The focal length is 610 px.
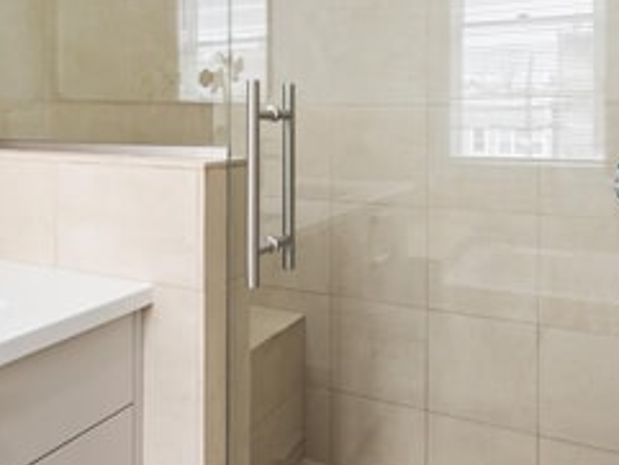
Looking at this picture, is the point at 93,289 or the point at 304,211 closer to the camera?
the point at 93,289

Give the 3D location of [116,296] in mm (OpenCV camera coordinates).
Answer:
(-311, 92, 983)

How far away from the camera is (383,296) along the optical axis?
1745 mm

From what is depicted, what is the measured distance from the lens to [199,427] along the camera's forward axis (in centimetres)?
106

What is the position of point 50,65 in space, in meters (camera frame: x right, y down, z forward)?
(-0.61, -0.40, 1.34)

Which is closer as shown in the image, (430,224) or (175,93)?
(175,93)

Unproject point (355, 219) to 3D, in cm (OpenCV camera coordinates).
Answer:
(12, -5, 169)

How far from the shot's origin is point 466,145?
161 cm

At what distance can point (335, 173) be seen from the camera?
163cm

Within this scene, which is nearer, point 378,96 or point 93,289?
point 93,289

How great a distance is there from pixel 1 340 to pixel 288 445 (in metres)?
0.99

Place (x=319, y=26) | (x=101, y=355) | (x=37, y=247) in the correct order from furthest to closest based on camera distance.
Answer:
(x=319, y=26) → (x=37, y=247) → (x=101, y=355)

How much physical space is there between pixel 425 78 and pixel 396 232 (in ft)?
1.38

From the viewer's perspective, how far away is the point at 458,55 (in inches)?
60.9

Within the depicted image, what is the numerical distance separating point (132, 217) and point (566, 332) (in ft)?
3.67

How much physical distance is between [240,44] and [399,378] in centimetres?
100

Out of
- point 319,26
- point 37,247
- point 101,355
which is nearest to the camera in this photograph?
point 101,355

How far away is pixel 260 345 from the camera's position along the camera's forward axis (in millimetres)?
1391

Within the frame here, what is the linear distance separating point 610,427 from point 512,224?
52cm

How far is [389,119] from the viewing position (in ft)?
5.32

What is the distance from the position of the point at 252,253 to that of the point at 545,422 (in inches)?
37.1

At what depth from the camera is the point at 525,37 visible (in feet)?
4.87

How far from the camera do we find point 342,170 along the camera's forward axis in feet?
5.38
